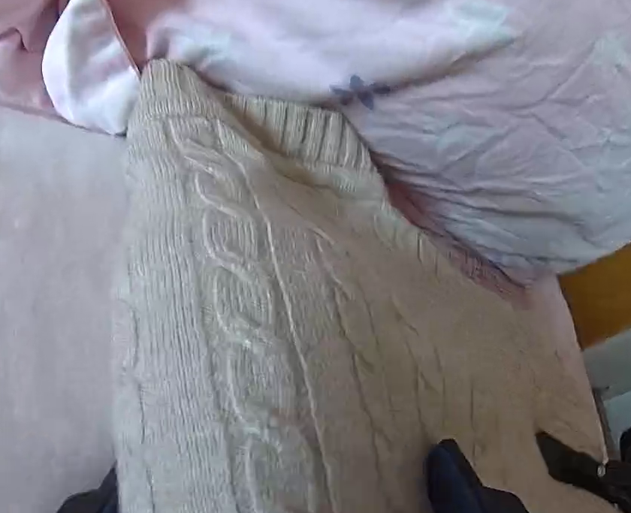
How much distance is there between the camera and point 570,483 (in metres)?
0.185

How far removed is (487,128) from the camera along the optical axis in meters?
0.185

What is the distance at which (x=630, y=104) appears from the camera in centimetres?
17.8

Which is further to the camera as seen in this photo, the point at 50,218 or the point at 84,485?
the point at 50,218

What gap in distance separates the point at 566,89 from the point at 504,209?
0.355ft

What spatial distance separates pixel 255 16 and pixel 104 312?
0.363 feet

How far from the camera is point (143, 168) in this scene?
0.127 meters

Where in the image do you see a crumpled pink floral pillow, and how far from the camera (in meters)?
(484, 31), 0.140 meters

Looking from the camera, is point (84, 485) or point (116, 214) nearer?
point (84, 485)

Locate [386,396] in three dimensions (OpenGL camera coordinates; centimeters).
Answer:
(1.8, -3.5, -11.4)

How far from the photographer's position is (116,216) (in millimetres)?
137

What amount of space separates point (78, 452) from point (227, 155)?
0.307 feet

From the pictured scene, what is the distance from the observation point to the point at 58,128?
0.433 ft

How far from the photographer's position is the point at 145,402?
0.090 meters

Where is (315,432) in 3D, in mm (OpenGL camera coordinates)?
(0, -37, -93)

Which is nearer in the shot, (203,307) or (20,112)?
(203,307)

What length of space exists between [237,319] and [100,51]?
0.104 m

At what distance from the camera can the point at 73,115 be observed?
0.134 metres

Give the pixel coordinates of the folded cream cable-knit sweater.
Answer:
[288, 414]
